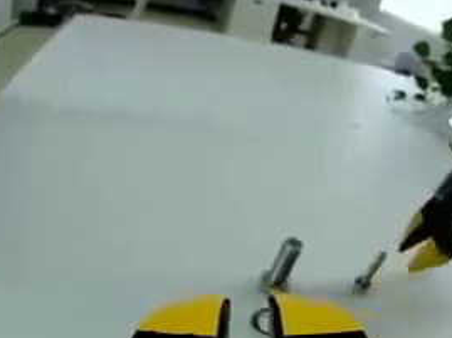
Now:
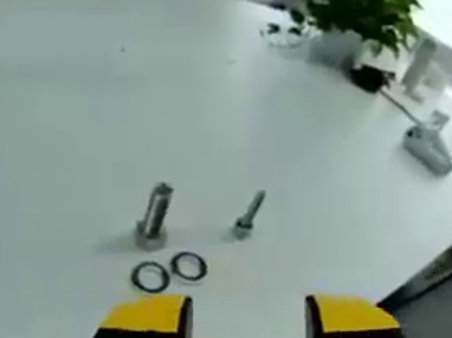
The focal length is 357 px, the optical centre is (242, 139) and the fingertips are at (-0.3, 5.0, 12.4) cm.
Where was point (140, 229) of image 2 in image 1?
[265, 277]
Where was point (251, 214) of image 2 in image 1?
[370, 273]
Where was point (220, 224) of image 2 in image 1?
[340, 280]
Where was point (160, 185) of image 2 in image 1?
[290, 239]
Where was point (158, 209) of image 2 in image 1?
[287, 261]
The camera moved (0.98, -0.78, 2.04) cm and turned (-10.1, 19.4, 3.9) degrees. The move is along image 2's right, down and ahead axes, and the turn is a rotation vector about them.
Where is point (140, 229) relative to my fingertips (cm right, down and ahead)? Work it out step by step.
Same point in image 1: (265, 277)
Lens distortion: too large to triangulate
Depth by eye: about 32.9 cm
Right of the camera: about -10.0 cm
Down from the camera: about 8.7 cm
Offset = (right, down, depth) - fingertips = (-10.0, 8.7, 32.9) - (-0.3, 5.0, 12.4) = (-9.7, 3.7, 20.5) cm
Between the fingers? no
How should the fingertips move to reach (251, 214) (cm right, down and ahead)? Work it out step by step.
Same point in image 1: (370, 273)
Lens distortion: too large to triangulate
Depth by eye: about 36.7 cm
Right of the camera = (x - centre x) * depth / focal length = (251 - 242) * 36.7 / 357 = 0.9 cm
Down from the camera = (y - centre y) * depth / focal length = (214 - 139) * 36.7 / 357 = 7.7 cm
Offset = (right, down, depth) - fingertips = (0.9, 7.7, 36.7) - (-0.3, 5.0, 12.4) = (1.2, 2.7, 24.3) cm
Between the fingers? no
